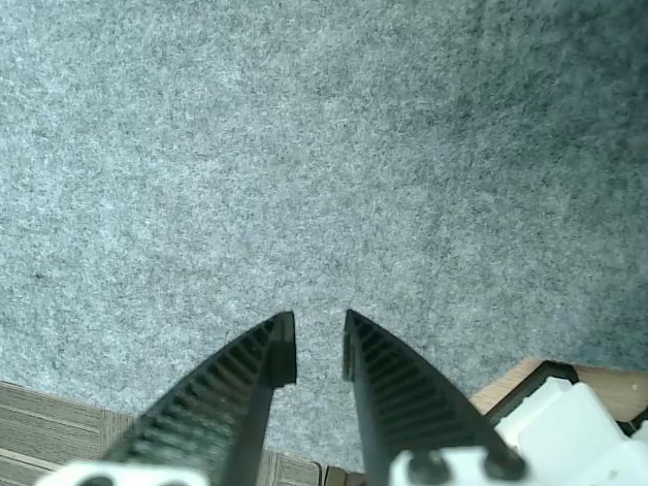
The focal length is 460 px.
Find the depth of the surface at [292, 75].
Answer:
roughly 0.218 m
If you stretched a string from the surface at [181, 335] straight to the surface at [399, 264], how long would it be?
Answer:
roughly 0.131 m
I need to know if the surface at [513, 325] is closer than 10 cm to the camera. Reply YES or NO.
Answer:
NO
